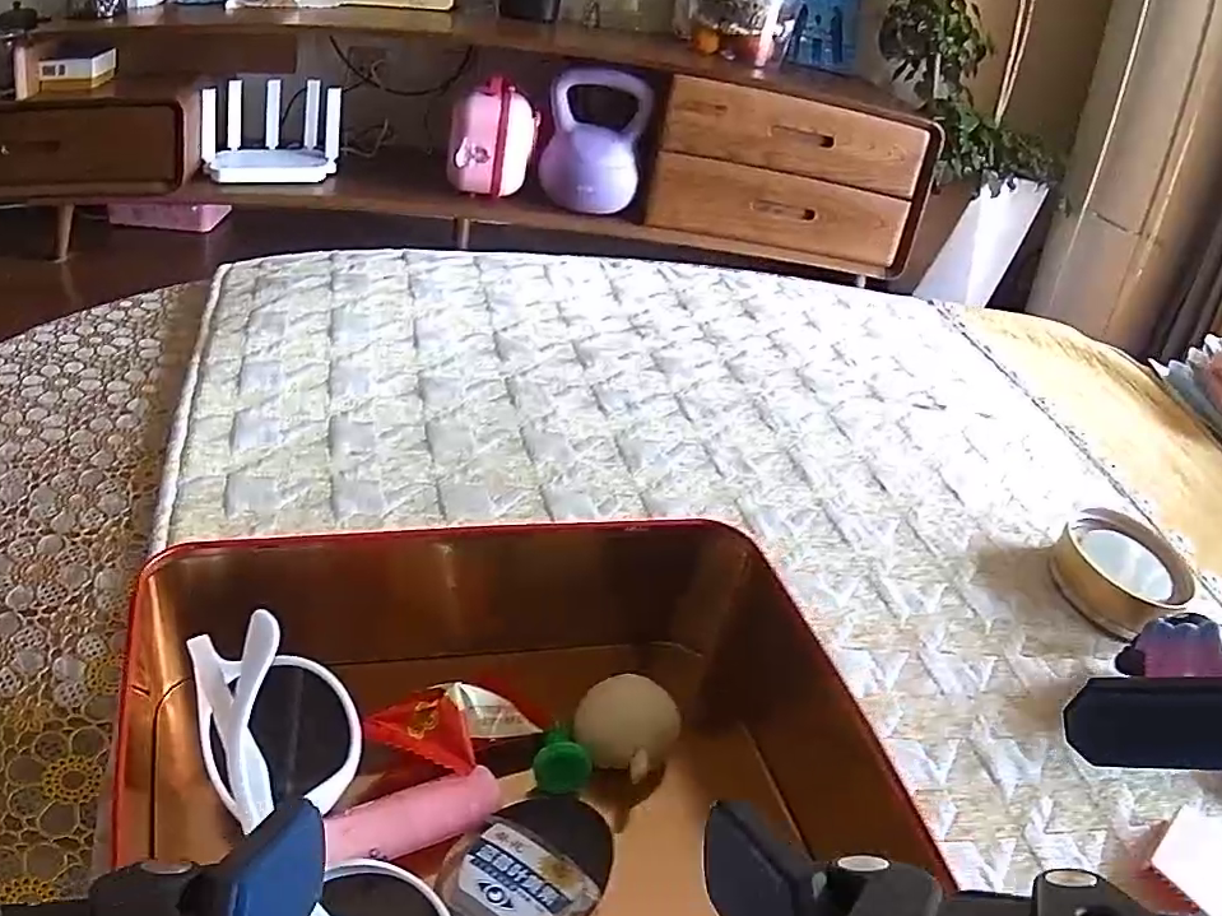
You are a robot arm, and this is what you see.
Q1. Going straight to the red snack packet at [426, 729] from the beige ball, does the wrist move toward the image's right or left side?
A1. left

Q2. Moving from the beige ball to the red snack packet at [426, 729], does the horizontal pixel coordinate increase?
A2. no

